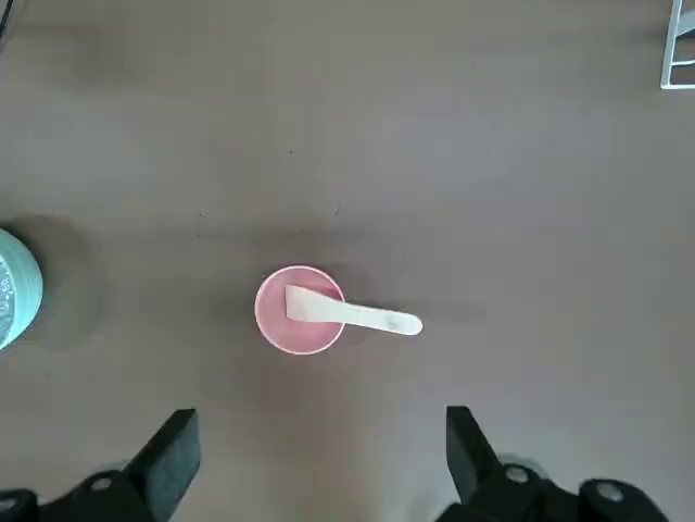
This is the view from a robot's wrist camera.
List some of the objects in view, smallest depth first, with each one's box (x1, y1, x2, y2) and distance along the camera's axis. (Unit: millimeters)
- light blue cup: [0, 229, 43, 350]; 536 mm
- pink bowl: [254, 265, 344, 355]; 573 mm
- white spatula: [286, 285, 422, 335]; 580 mm

